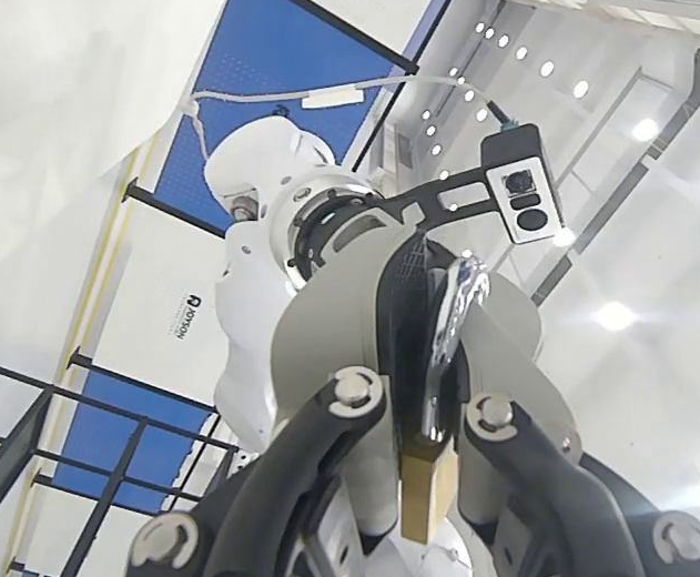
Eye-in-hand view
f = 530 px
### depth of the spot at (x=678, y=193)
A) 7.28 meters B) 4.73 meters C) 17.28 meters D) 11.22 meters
B

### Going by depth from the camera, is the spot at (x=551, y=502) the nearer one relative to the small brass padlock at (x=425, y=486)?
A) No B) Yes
B

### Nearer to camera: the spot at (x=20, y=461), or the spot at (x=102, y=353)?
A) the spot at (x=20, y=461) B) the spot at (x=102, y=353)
A

